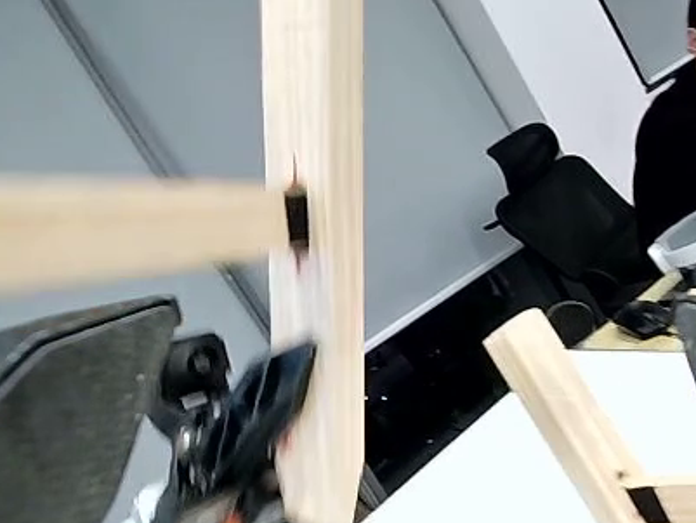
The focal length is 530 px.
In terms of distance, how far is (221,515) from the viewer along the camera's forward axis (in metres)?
0.23

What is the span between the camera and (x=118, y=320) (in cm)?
8.0

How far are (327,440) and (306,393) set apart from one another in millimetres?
20

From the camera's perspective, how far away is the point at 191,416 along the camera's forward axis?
249 millimetres

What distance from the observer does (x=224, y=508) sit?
225 millimetres

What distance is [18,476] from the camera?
0.06 metres

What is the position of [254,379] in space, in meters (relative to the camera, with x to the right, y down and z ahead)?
(-0.036, 0.046, 0.210)

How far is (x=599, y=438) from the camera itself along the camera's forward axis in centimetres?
25.4

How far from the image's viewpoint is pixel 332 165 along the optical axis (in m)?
0.19

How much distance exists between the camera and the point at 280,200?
207mm

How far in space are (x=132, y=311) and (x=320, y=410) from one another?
131 millimetres

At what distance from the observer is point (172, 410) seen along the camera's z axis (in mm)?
255

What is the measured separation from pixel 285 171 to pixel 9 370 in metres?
0.16

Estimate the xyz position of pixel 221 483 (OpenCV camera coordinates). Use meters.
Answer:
(-0.050, 0.090, 0.220)

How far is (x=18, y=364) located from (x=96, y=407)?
0.01 metres

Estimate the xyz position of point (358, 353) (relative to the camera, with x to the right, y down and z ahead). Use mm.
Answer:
(4, 35, 203)

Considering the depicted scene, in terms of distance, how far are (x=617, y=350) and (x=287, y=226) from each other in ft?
2.06
